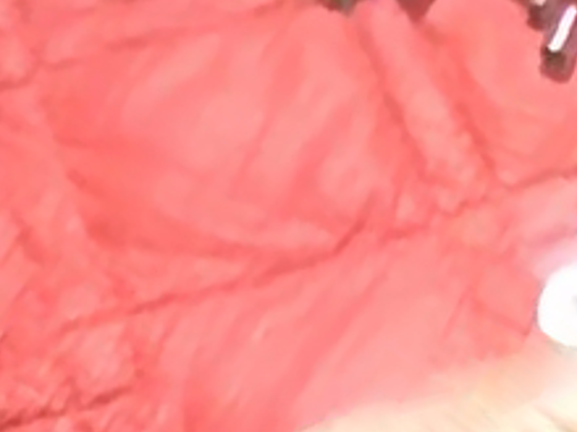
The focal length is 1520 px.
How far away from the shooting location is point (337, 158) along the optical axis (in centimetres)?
42.7

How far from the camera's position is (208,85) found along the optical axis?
1.458 ft

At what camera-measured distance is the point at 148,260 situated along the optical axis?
1.377 feet

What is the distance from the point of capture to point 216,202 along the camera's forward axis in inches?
16.78

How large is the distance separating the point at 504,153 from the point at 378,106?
3.9 cm

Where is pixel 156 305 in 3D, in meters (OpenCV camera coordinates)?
(-0.035, 0.024, 0.413)

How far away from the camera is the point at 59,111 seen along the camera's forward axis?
45.1 cm

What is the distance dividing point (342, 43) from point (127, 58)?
0.063 meters

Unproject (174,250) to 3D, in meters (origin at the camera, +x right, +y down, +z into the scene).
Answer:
(-0.031, 0.009, 0.421)

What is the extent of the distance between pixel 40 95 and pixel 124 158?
0.036 meters

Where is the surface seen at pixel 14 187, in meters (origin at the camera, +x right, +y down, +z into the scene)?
(-0.076, -0.008, 0.438)

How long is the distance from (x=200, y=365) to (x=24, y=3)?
0.137m

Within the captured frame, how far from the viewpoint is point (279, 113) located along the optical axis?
0.437 m

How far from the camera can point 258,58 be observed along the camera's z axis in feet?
1.466

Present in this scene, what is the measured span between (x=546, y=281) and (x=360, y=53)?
3.60 inches

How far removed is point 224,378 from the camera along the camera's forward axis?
15.51 inches

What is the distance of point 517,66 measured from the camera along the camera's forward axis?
17.12 inches
